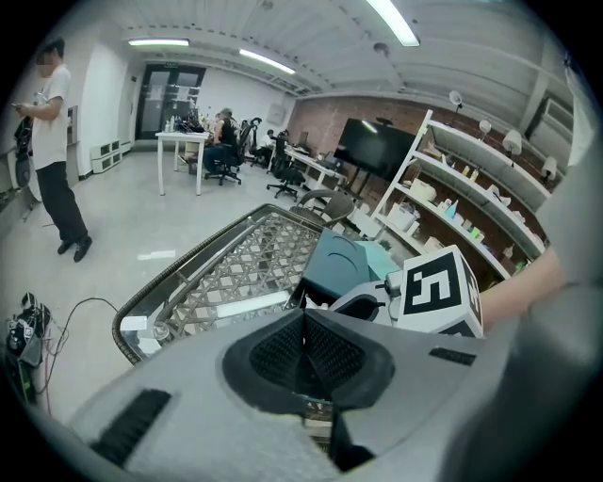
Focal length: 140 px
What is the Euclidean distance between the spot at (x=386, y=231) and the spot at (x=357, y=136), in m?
1.60

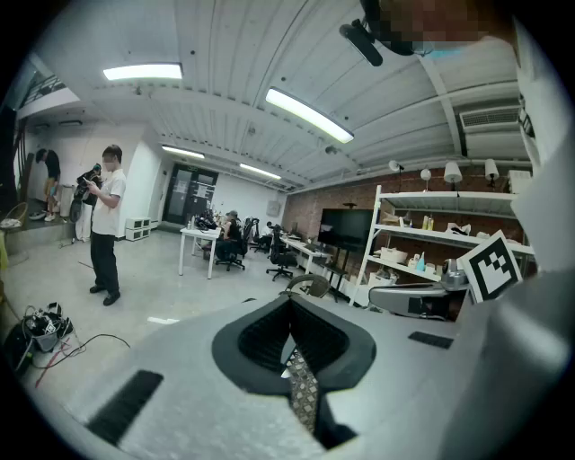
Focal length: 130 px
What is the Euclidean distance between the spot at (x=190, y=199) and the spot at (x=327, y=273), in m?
5.47

